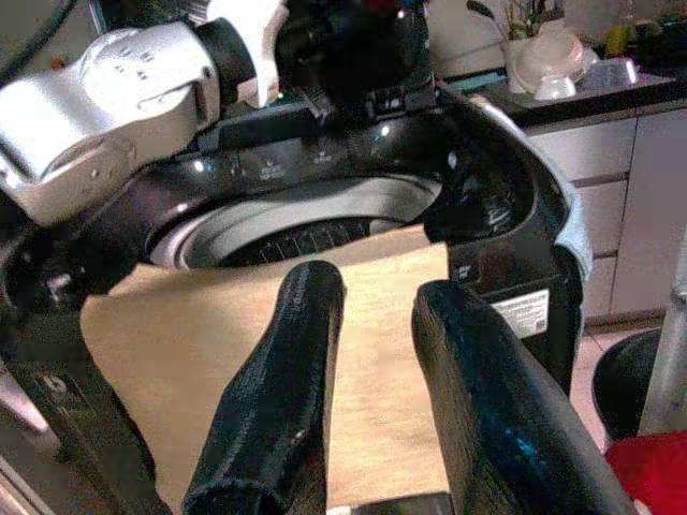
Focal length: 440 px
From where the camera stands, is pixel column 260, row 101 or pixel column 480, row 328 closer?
It's pixel column 480, row 328.
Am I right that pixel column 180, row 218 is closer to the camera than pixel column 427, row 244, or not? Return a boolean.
False
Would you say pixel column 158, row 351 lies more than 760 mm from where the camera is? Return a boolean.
False
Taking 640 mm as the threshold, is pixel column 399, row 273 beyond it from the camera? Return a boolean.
False
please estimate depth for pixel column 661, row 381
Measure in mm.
I'd say 406 mm.
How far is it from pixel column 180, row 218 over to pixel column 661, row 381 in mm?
Looks like 675 mm.
